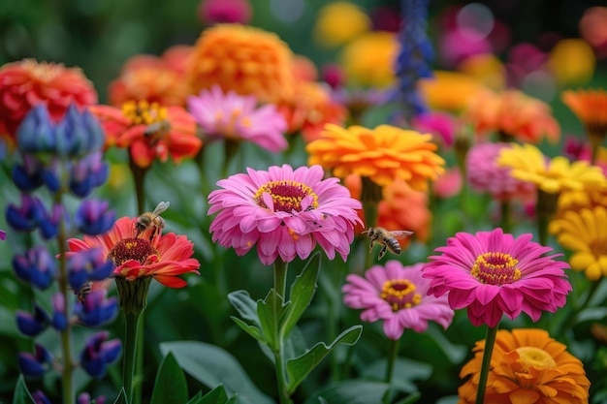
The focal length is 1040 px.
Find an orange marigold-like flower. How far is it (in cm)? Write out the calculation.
Position in the image: (377, 154)
Endpoints: (307, 145), (444, 163)
Apparent size = √((444 - 307)² + (163 - 145)²) = 138 px
Real size ≈ 7.4 cm
Distance from the camera = focal length × real size / apparent size = 1040 × 7.4 / 138 = 55.8 cm
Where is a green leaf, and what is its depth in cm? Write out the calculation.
Position in the image: (301, 295)
Endpoints: (283, 340), (318, 252)
Apparent size = √((318 - 283)² + (340 - 252)²) = 95 px
Real size ≈ 4.6 cm
Distance from the camera = focal length × real size / apparent size = 1040 × 4.6 / 95 = 50.4 cm
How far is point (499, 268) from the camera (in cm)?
49.9
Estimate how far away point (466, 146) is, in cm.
72.4
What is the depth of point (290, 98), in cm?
73.7
